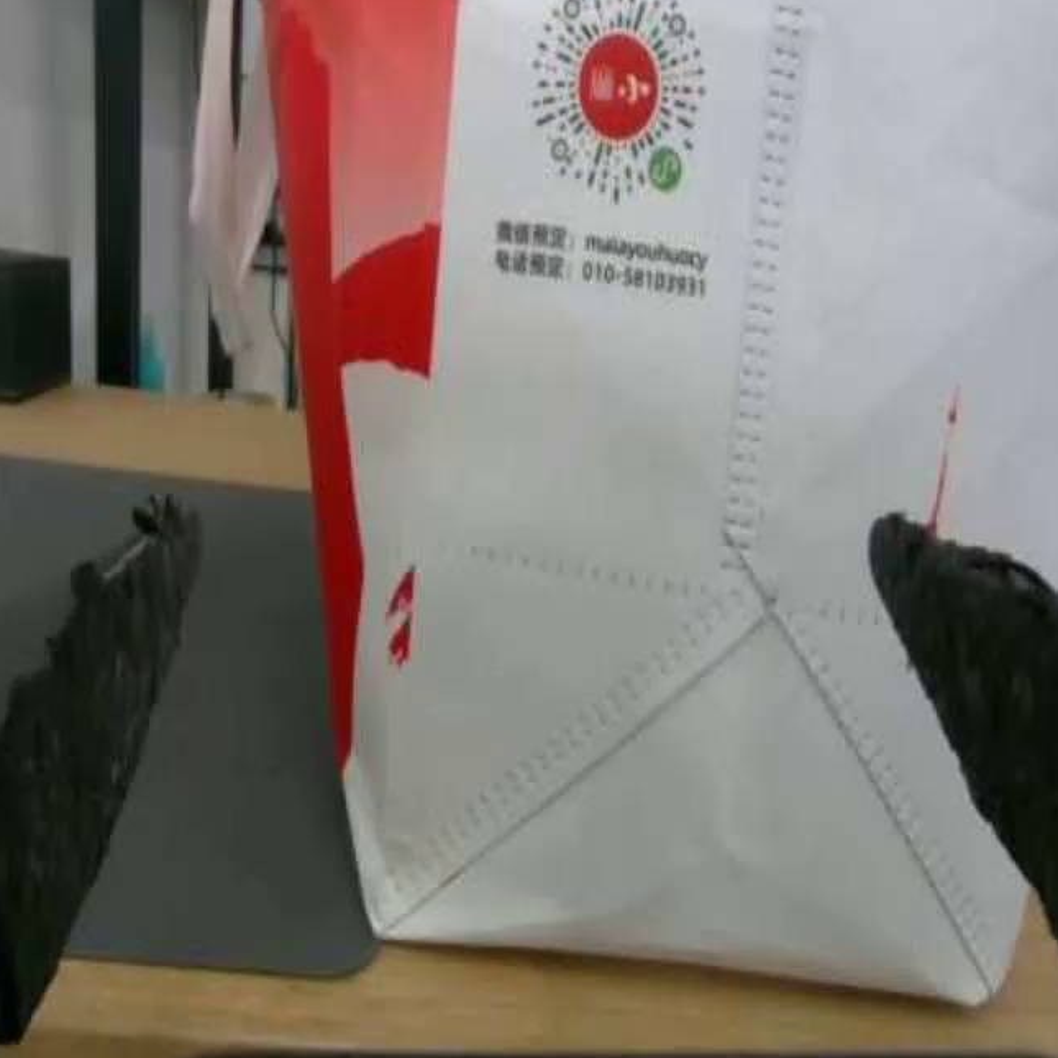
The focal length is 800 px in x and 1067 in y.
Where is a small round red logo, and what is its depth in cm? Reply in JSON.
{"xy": [620, 79], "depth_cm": 20.9}
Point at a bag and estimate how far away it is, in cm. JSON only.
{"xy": [707, 256], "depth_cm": 21.0}
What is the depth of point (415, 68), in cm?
21.9
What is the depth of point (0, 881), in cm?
7.5
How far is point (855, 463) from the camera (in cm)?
21.2
